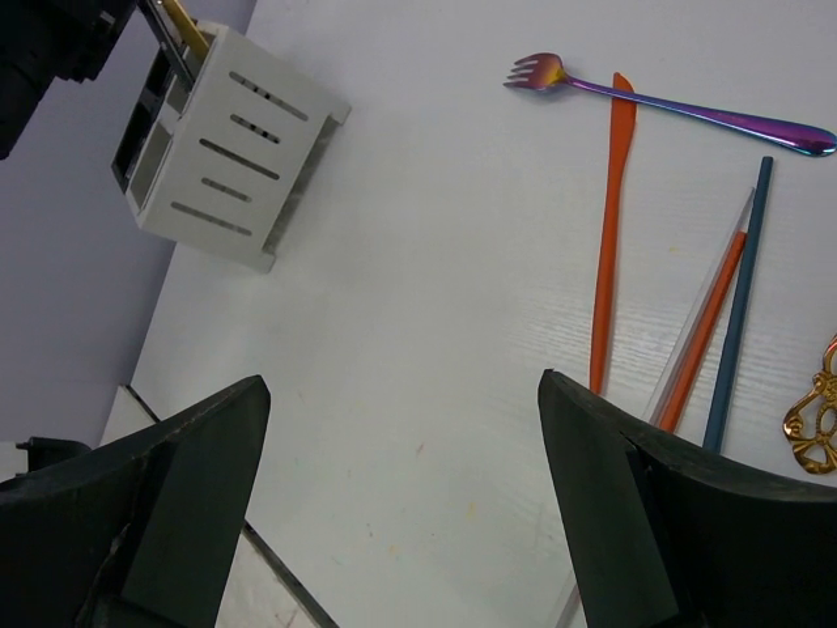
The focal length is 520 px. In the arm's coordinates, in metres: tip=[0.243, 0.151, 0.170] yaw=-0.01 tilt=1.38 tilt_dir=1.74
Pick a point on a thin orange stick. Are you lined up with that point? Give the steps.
Thin orange stick: at (696, 352)
Where the gripper would land, going straight down: (623, 448)
Error right in the image ≈ 0.044 m
Error up in the image ≈ 0.035 m
Image right, in the arm's axes = (cos(yaw), sin(yaw)) = (cos(-0.01), sin(-0.01)) = (1.000, -0.010)
Image up, in the arm's axes = (-sin(yaw), cos(yaw)) = (0.010, 1.000)
Move = error right × image right + error up × image up = 0.044 × (1.000, -0.010) + 0.035 × (0.010, 1.000) = (0.044, 0.035) m
Target = tip + move = (0.243, 0.151) + (0.044, 0.035) = (0.287, 0.186) m
Length of the move = √(0.044² + 0.035²) = 0.056 m
Lined up (within 0.02 m)? 0.056 ≥ 0.02, so no
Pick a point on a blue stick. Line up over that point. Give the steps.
Blue stick: at (725, 382)
Where the gripper would land, going straight down: (623, 448)
Error right in the image ≈ 0.052 m
Error up in the image ≈ 0.020 m
Image right, in the arm's axes = (cos(yaw), sin(yaw)) = (cos(-0.01), sin(-0.01)) = (1.000, -0.010)
Image up, in the arm's axes = (-sin(yaw), cos(yaw)) = (0.010, 1.000)
Move = error right × image right + error up × image up = 0.052 × (1.000, -0.010) + 0.020 × (0.010, 1.000) = (0.052, 0.019) m
Target = tip + move = (0.243, 0.151) + (0.052, 0.019) = (0.295, 0.170) m
Length of the move = √(0.052² + 0.019²) = 0.055 m
Lined up already (within 0.02 m)? 0.055 ≥ 0.02, so no
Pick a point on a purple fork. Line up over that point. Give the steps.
Purple fork: at (539, 72)
Where the gripper would land, going straight down: (623, 448)
Error right in the image ≈ 0.002 m
Error up in the image ≈ 0.226 m
Image right, in the arm's axes = (cos(yaw), sin(yaw)) = (cos(-0.01), sin(-0.01)) = (1.000, -0.010)
Image up, in the arm's axes = (-sin(yaw), cos(yaw)) = (0.010, 1.000)
Move = error right × image right + error up × image up = 0.002 × (1.000, -0.010) + 0.226 × (0.010, 1.000) = (0.004, 0.226) m
Target = tip + move = (0.243, 0.151) + (0.004, 0.226) = (0.247, 0.377) m
Length of the move = √(0.004² + 0.226²) = 0.226 m
Lined up already (within 0.02 m)? 0.226 ≥ 0.02, so no
